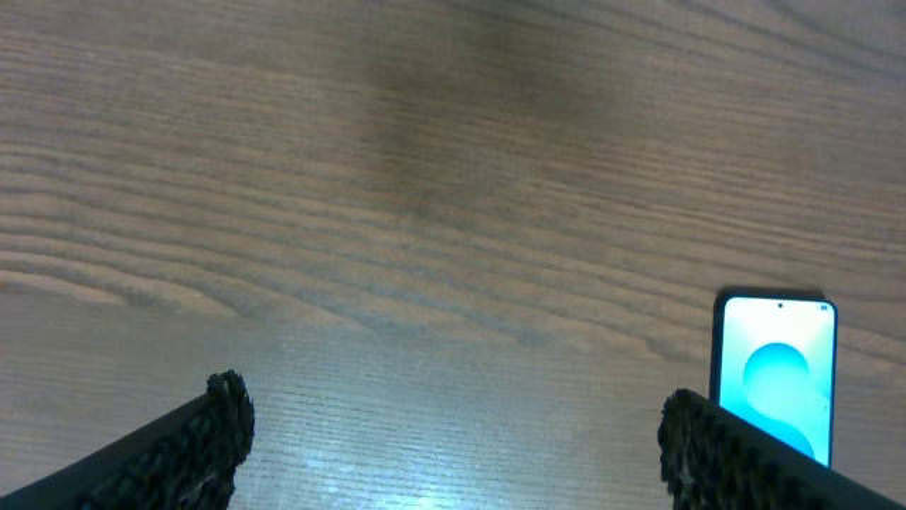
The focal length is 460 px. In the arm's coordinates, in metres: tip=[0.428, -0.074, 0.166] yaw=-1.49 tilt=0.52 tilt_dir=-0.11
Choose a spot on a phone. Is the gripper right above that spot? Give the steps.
Phone: at (775, 325)
Where the gripper would land: (421, 329)
Offset right in the image ≈ 0.213 m
Offset up in the image ≈ 0.003 m
Image right, in the arm's axes = (cos(yaw), sin(yaw)) = (cos(-1.49), sin(-1.49)) = (0.081, -0.997)
Image up, in the arm's axes = (-sin(yaw), cos(yaw)) = (0.997, 0.081)
Move = offset right × image right + offset up × image up = 0.213 × (0.081, -0.997) + 0.003 × (0.997, 0.081) = (0.020, -0.212) m
Goal = tip + move = (0.428, -0.074) + (0.020, -0.212) = (0.448, -0.286) m
Distance to move = √(0.020² + (-0.212)²) = 0.213 m
Lined up (within 0.02 m)? 0.213 ≥ 0.02, so no
